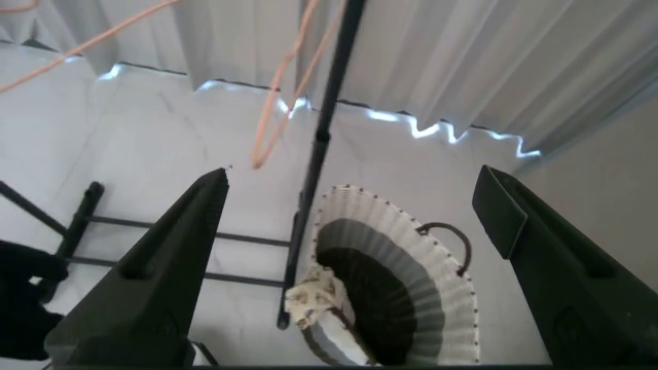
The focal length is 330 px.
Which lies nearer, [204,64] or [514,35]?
[514,35]

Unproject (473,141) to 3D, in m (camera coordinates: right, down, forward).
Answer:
(0.706, -0.215, 1.598)

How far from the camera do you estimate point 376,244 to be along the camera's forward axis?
38.73 inches

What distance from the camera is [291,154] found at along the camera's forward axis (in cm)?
138.7

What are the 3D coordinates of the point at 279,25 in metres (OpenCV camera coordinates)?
(-0.180, -0.604, 1.244)

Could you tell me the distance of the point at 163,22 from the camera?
1.276 metres

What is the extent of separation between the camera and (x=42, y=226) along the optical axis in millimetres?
1085

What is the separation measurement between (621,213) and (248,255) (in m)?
1.200

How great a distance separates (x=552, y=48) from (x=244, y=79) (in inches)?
48.91

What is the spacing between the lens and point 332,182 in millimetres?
1356

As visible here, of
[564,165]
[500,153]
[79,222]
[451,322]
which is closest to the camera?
[451,322]

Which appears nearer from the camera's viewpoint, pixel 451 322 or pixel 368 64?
pixel 451 322

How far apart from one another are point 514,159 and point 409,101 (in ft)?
1.934

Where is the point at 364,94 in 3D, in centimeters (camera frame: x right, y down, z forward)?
(17.0, -41.6, 150.8)

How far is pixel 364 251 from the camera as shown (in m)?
1.049

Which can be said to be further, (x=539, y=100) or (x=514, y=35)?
(x=539, y=100)

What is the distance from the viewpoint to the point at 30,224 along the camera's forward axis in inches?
42.62

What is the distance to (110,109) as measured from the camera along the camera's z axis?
4.399 feet

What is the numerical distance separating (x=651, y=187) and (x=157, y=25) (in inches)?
69.20

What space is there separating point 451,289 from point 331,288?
0.359m

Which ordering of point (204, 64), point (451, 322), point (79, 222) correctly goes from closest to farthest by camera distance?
point (451, 322) → point (79, 222) → point (204, 64)

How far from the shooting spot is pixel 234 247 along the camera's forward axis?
1.162 m

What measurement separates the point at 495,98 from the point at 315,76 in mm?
793
